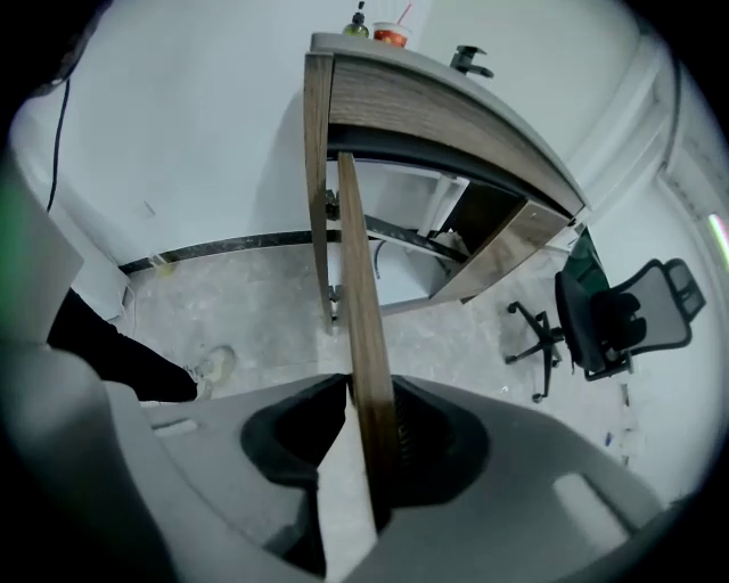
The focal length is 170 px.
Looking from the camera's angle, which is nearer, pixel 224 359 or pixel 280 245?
pixel 224 359

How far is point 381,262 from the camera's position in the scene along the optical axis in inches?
26.48

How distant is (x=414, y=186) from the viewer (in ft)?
2.450

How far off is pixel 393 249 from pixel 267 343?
0.672 meters

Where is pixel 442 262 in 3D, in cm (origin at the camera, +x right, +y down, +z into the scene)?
(32.6, -12.2, 72.5)

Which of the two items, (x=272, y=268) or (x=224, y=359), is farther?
(x=272, y=268)

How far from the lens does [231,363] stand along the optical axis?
0.596m

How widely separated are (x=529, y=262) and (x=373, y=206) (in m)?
1.737

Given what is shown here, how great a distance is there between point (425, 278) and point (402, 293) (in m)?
0.134

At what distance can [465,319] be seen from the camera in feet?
3.000

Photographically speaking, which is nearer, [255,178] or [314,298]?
[255,178]

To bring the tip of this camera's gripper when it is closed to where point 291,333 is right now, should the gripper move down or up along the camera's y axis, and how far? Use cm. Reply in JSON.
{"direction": "down", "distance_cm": 13.2}

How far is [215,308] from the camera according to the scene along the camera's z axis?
25.91 inches

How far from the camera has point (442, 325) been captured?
86.6 cm

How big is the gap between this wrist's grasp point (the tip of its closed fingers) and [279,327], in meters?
0.709

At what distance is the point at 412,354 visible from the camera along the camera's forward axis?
0.765 m

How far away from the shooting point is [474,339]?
0.872 meters

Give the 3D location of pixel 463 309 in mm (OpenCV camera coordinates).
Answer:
(554, 112, 939)

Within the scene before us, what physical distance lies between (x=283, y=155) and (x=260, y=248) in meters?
0.491

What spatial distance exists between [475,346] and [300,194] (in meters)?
1.175

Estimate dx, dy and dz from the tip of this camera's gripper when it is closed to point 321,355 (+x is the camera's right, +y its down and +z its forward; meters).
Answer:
(-0.187, 0.220, 0.571)

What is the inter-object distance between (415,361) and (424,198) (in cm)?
81.9

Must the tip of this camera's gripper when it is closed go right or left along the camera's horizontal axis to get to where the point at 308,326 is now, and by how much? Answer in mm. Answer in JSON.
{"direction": "left", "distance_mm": 256}

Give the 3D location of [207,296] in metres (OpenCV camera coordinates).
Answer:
(-0.786, 0.032, 0.664)

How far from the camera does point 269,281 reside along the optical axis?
759mm
